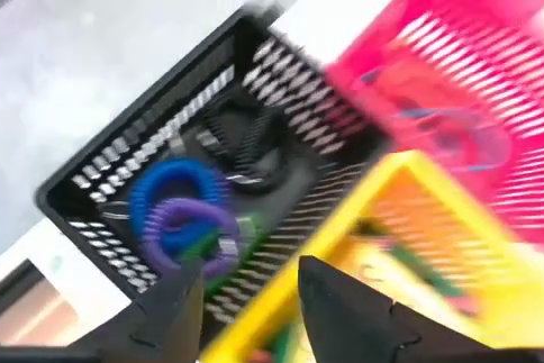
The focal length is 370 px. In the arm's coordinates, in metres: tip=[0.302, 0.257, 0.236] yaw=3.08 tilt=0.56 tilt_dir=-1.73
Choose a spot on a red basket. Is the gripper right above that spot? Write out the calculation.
Red basket: pixel (462, 83)
Spot straight below the gripper: (227, 275)
Error right in the picture ≈ 0.158 m
Error up in the picture ≈ 0.126 m
Picture right, in the arm's axes = (cos(yaw), sin(yaw)) = (cos(3.08), sin(3.08)) = (-0.998, 0.062)
Picture up, in the arm's axes = (-sin(yaw), cos(yaw)) = (-0.062, -0.998)
Move = error right * picture right + error up * picture up = 0.158 * (-0.998, 0.062) + 0.126 * (-0.062, -0.998) = (-0.165, -0.116) m
Target = tip + move = (0.302, 0.257) + (-0.165, -0.116) = (0.137, 0.141) m
Length of the move = sqrt((-0.165)^2 + (-0.116)^2) = 0.202 m
Lined up (within 0.02 m)? 0.202 >= 0.02, so no
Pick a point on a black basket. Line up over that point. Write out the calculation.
Black basket: pixel (243, 57)
Spot straight below the gripper: (227, 275)
Error right in the picture ≈ 0.009 m
Error up in the picture ≈ 0.129 m
Picture right, in the arm's axes = (cos(yaw), sin(yaw)) = (cos(3.08), sin(3.08)) = (-0.998, 0.062)
Picture up, in the arm's axes = (-sin(yaw), cos(yaw)) = (-0.062, -0.998)
Move = error right * picture right + error up * picture up = 0.009 * (-0.998, 0.062) + 0.129 * (-0.062, -0.998) = (-0.017, -0.128) m
Target = tip + move = (0.302, 0.257) + (-0.017, -0.128) = (0.285, 0.129) m
Length of the move = sqrt((-0.017)^2 + (-0.128)^2) = 0.129 m
Lined up to begin with (within 0.02 m)? 0.129 >= 0.02, so no
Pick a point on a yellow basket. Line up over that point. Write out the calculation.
Yellow basket: pixel (408, 196)
Spot straight below the gripper: (227, 275)
Error right in the picture ≈ 0.099 m
Error up in the picture ≈ 0.043 m
Picture right, in the arm's axes = (cos(yaw), sin(yaw)) = (cos(3.08), sin(3.08)) = (-0.998, 0.062)
Picture up, in the arm's axes = (-sin(yaw), cos(yaw)) = (-0.062, -0.998)
Move = error right * picture right + error up * picture up = 0.099 * (-0.998, 0.062) + 0.043 * (-0.062, -0.998) = (-0.101, -0.037) m
Target = tip + move = (0.302, 0.257) + (-0.101, -0.037) = (0.201, 0.220) m
Length of the move = sqrt((-0.101)^2 + (-0.037)^2) = 0.108 m
Lined up to begin with (within 0.02 m)? 0.108 >= 0.02, so no
